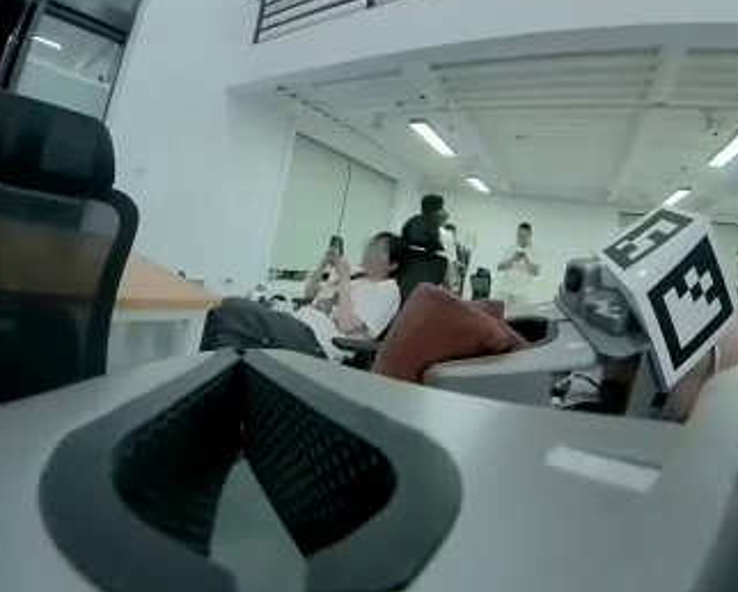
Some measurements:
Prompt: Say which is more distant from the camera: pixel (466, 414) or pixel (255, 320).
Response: pixel (255, 320)

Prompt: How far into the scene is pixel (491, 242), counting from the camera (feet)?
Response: 19.4ft, roughly.

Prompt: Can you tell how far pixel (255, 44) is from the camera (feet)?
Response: Roughly 9.3ft from the viewpoint.

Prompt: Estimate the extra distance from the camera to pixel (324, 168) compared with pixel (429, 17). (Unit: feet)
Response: About 9.2ft.

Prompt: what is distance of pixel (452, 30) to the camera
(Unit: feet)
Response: Roughly 6.5ft.

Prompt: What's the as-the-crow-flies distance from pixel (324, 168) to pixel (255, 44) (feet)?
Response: Around 7.1ft.

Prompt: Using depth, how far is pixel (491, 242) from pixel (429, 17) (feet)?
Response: Approximately 14.0ft.

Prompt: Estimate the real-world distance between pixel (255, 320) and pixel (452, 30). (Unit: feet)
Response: Close to 7.2ft.

